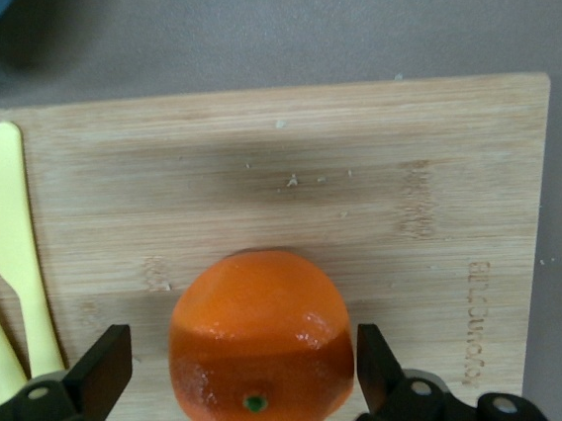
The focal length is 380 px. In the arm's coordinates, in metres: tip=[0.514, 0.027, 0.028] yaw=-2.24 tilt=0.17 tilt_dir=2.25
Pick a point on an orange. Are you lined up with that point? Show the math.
Orange: at (260, 341)
Going straight down, the gripper lands at: (245, 332)
Gap right in the image ≈ 0.009 m
Gap up in the image ≈ 0.017 m (measured in the arm's xy plane; from this camera angle, the point appears below the landing spot)
Image right, in the arm's axes = (cos(yaw), sin(yaw)) = (cos(-2.24), sin(-2.24)) = (-0.620, -0.784)
Image up, in the arm's axes = (-sin(yaw), cos(yaw)) = (0.784, -0.620)
Move = gap right × image right + gap up × image up = 0.009 × (-0.620, -0.784) + 0.017 × (0.784, -0.620) = (0.008, -0.018) m
Goal = tip + move = (0.514, 0.027) + (0.008, -0.018) = (0.522, 0.009) m
Distance to move = √(0.008² + (-0.018)²) = 0.01970 m
Lined up (within 0.02 m)? 0.01970 < 0.02, so yes
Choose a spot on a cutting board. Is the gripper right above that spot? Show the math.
Cutting board: at (401, 184)
Going straight down, the gripper lands at: (245, 332)
Gap right in the image ≈ 0.070 m
Gap up in the image ≈ 0.059 m
Image right, in the arm's axes = (cos(yaw), sin(yaw)) = (cos(-2.24), sin(-2.24)) = (-0.620, -0.784)
Image up, in the arm's axes = (-sin(yaw), cos(yaw)) = (0.784, -0.620)
Move = gap right × image right + gap up × image up = 0.070 × (-0.620, -0.784) + 0.059 × (0.784, -0.620) = (0.003, -0.091) m
Goal = tip + move = (0.514, 0.027) + (0.003, -0.091) = (0.517, -0.064) m
Distance to move = √(0.003² + (-0.091)²) = 0.091 m
Lined up (within 0.02 m)? 0.091 ≥ 0.02, so no
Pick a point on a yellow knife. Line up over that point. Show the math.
Yellow knife: at (10, 230)
Going straight down, the gripper lands at: (245, 332)
Gap right in the image ≈ -0.108 m
Gap up in the image ≈ 0.040 m
Image right, in the arm's axes = (cos(yaw), sin(yaw)) = (cos(-2.24), sin(-2.24)) = (-0.620, -0.784)
Image up, in the arm's axes = (-sin(yaw), cos(yaw)) = (0.784, -0.620)
Move = gap right × image right + gap up × image up = -0.108 × (-0.620, -0.784) + 0.040 × (0.784, -0.620) = (0.098, 0.060) m
Goal = tip + move = (0.514, 0.027) + (0.098, 0.060) = (0.612, 0.087) m
Distance to move = √(0.098² + 0.060²) = 0.115 m
Lined up already (within 0.02 m)? 0.115 ≥ 0.02, so no
